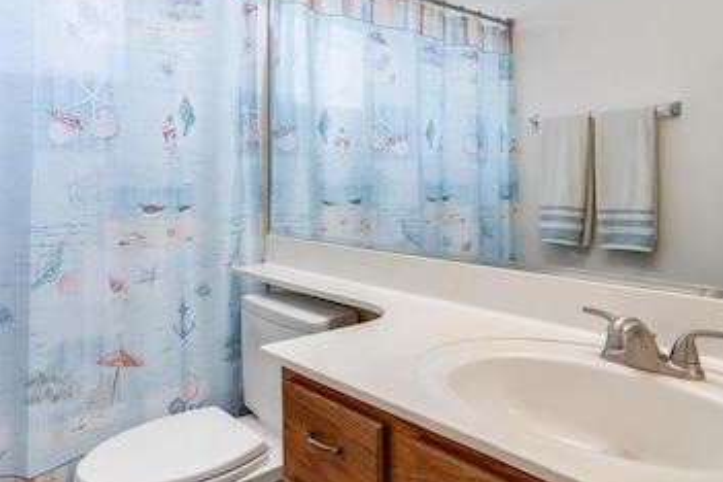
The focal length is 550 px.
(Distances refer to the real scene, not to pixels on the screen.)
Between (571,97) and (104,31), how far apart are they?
1294mm

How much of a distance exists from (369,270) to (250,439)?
54 cm

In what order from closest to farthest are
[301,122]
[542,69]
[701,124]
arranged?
[701,124], [542,69], [301,122]

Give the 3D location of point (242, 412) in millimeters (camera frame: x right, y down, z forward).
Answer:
(-413, 570, 1918)

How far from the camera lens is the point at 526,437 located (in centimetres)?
72

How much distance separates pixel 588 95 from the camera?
1153 mm

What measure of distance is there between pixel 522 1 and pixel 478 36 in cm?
14

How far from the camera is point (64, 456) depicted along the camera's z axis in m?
1.60

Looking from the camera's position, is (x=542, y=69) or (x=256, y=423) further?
(x=256, y=423)

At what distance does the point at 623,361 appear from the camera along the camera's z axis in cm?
96

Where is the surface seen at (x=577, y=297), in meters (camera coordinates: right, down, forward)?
(0.43, 0.10, 1.15)

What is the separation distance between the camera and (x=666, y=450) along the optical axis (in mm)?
909

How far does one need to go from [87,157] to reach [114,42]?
355 mm

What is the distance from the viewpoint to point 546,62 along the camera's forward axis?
121 cm

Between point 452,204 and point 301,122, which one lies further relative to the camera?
point 301,122

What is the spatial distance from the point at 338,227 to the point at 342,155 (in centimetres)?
24

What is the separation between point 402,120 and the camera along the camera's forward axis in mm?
1649

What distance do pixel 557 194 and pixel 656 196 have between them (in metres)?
0.19

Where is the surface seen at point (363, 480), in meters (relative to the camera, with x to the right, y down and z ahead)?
(0.00, 0.36, 0.90)

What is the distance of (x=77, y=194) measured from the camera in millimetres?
1520

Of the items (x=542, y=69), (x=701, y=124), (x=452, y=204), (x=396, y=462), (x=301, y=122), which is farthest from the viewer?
(x=301, y=122)

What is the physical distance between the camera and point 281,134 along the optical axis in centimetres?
187

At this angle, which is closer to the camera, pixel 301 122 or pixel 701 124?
pixel 701 124
